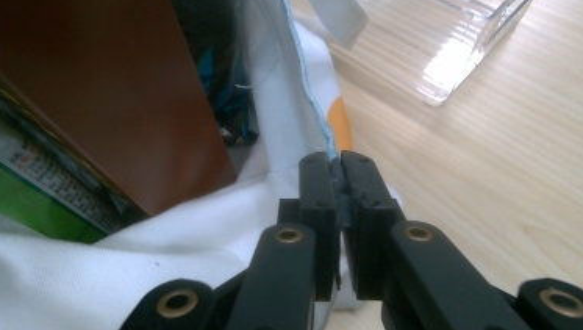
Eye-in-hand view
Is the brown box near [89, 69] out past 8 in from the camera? No
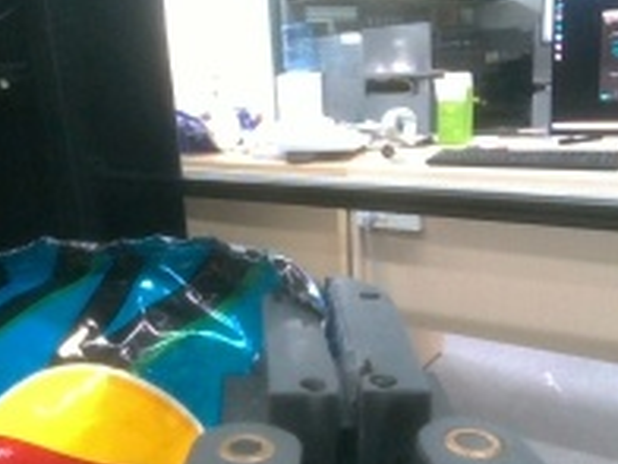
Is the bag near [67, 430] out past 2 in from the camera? Yes
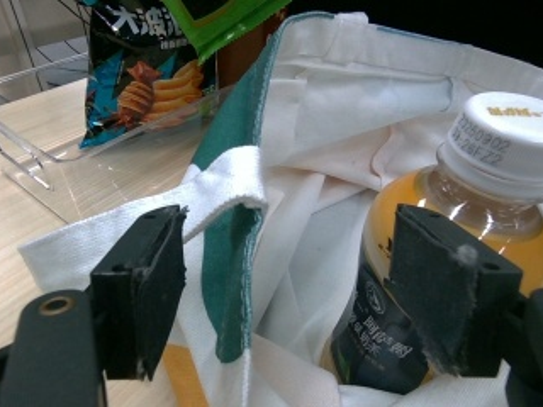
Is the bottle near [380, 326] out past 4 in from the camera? Yes
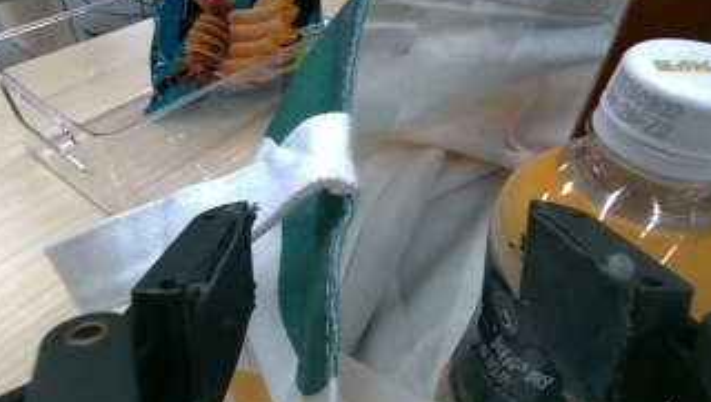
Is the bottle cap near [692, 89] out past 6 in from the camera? No
